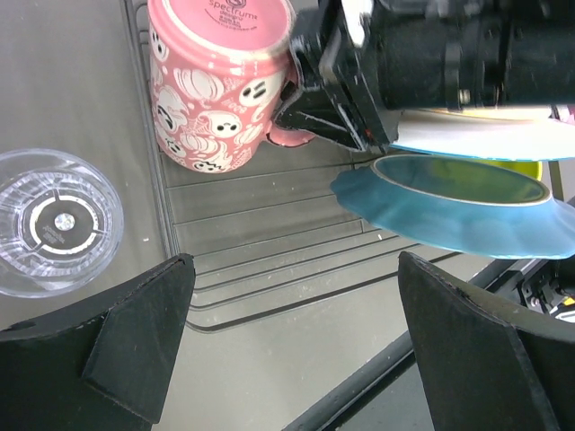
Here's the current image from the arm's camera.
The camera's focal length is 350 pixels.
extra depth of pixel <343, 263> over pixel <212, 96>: 7.2 inches
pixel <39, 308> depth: 10.4 inches
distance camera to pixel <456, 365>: 3.7 inches
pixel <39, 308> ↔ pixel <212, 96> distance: 8.3 inches
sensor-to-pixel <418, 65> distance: 6.6 inches
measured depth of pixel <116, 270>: 11.4 inches
